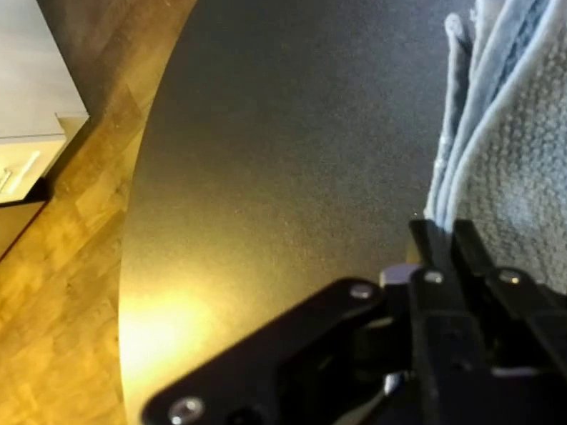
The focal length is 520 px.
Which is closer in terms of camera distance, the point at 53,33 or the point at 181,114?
the point at 181,114

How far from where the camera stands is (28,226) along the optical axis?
2414 millimetres

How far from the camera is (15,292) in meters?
2.64

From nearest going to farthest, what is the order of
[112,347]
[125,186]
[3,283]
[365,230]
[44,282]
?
[365,230], [125,186], [112,347], [44,282], [3,283]

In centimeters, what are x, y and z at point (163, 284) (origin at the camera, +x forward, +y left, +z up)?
(51.9, 11.3, -6.9)

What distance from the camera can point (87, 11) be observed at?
1859mm

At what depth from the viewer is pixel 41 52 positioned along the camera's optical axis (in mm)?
1960

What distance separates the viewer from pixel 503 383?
0.09 meters

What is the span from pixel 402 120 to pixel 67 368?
96.46 inches

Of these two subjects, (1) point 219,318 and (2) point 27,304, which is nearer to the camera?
(1) point 219,318

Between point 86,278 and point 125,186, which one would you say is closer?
point 125,186

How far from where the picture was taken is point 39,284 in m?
2.46

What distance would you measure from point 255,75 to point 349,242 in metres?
0.14

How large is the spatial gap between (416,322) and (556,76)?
4.29 inches

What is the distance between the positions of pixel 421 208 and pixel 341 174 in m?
0.06

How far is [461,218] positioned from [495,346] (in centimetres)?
5.4

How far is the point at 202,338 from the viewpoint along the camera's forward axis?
493 mm

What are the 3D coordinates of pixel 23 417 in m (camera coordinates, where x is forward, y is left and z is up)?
(2.834, 1.292, -1.033)

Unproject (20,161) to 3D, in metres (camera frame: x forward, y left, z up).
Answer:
(1.891, 0.873, 0.173)

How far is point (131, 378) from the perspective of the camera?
588mm

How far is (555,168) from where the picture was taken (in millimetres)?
170

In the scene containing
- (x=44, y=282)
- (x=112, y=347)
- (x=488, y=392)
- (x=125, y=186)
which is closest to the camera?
(x=488, y=392)

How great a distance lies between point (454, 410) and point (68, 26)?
2.13m
